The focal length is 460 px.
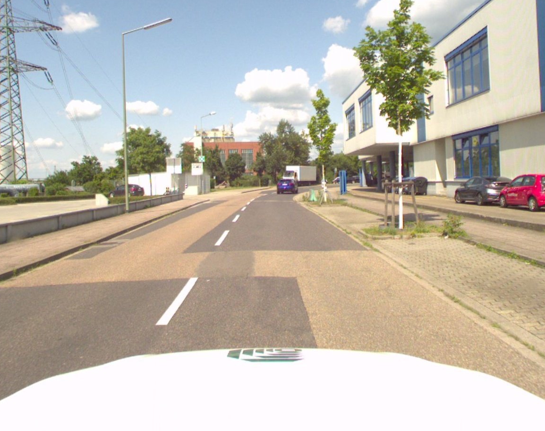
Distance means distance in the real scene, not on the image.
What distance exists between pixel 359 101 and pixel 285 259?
40.2m

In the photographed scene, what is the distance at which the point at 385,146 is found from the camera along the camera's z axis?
128ft

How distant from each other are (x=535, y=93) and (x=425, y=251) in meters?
15.3

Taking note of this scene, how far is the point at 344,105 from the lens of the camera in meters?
54.0

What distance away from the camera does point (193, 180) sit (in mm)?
54244

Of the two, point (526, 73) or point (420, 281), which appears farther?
point (526, 73)

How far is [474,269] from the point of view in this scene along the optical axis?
7.32 meters

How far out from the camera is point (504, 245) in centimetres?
911

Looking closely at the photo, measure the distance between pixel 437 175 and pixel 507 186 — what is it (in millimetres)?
14547

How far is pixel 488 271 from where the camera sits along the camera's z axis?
7.15m

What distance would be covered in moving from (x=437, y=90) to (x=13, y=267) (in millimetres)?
30364

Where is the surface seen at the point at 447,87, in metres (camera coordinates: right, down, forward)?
(11.63, -8.48, 30.30)

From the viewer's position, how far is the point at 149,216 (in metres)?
19.4

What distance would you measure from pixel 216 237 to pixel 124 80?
12585 mm

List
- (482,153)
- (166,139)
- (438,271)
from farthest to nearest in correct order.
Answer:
(166,139)
(482,153)
(438,271)

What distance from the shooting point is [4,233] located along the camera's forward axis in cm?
1167

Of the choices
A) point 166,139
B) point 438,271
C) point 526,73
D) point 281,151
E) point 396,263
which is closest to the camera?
point 438,271

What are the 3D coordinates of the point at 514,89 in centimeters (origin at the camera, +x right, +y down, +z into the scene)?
(1164, -607, 2211)

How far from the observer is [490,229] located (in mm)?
11363

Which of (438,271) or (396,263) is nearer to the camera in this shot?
(438,271)

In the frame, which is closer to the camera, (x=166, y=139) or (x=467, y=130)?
(x=467, y=130)

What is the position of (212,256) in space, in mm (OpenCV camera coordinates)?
(-1176, 758, 8917)

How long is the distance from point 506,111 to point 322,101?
370 inches
